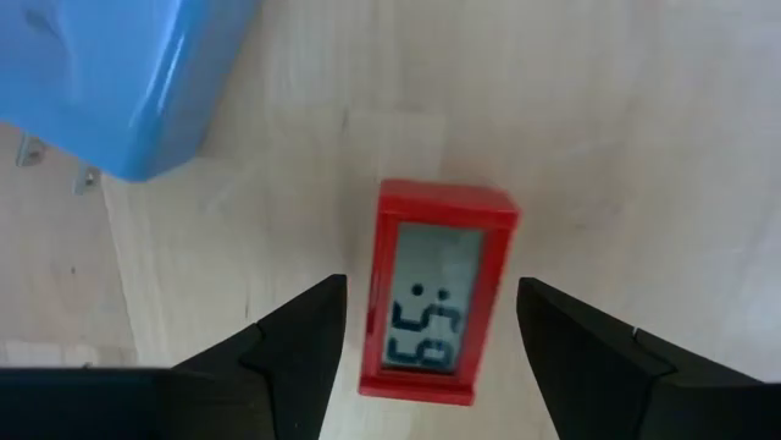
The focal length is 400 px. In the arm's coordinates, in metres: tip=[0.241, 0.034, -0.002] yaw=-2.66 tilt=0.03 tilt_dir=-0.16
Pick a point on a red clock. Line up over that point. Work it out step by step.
Red clock: pixel (446, 224)
Going straight down, the gripper lands at: (430, 293)
Gap right in the picture ≈ 0.004 m
Gap up in the picture ≈ 0.022 m
Picture right, in the arm's axes = (cos(yaw), sin(yaw)) = (cos(-2.66), sin(-2.66)) = (-0.886, -0.463)
Picture up, in the arm's axes = (-sin(yaw), cos(yaw)) = (0.463, -0.886)
Move = gap right × picture right + gap up × picture up = 0.004 × (-0.886, -0.463) + 0.022 × (0.463, -0.886) = (0.007, -0.021) m
Goal = tip + move = (0.241, 0.034) + (0.007, -0.021) = (0.248, 0.013) m
Length of the move = √(0.007² + (-0.021)²) = 0.022 m
Lined up before the move (within 0.02 m)? 0.022 ≥ 0.02, so no
